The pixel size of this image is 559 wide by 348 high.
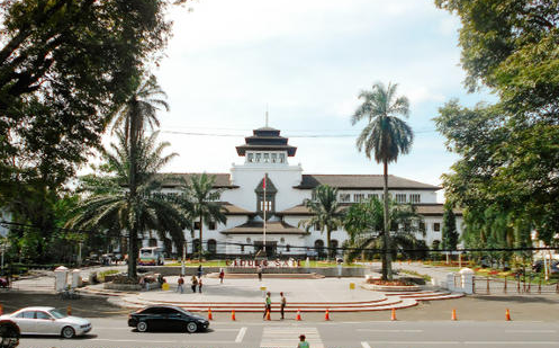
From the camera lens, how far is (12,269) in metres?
45.4

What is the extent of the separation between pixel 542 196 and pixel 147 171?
2877 cm

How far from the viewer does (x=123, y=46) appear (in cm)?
1341

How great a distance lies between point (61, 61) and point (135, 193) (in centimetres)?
2186

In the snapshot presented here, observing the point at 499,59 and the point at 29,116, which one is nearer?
the point at 29,116

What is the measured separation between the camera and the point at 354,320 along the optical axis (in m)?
22.4

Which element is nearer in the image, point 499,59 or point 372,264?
point 499,59

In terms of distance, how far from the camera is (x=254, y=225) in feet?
224

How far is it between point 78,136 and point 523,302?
2776 cm

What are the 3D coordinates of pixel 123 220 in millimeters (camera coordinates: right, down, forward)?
(-11282, 3310, 32456)

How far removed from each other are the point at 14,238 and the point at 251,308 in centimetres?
3529

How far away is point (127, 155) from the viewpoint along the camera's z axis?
3478 centimetres

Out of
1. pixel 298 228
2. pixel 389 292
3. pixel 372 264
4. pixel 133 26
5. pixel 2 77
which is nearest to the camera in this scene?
pixel 2 77

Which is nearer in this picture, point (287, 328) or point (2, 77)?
point (2, 77)

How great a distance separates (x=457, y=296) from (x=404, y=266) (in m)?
28.4

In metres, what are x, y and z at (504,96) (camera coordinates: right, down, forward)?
(6.20, -2.15, 12.48)

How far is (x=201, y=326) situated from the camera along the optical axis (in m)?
18.9

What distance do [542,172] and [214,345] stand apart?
39.4 ft

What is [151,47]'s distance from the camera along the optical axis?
14990 mm

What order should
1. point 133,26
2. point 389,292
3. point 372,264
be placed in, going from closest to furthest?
point 133,26 < point 389,292 < point 372,264

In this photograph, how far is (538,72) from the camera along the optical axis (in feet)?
36.7

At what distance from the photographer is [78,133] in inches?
556

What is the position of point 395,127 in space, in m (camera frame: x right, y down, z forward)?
(8.38, -3.36, 32.71)
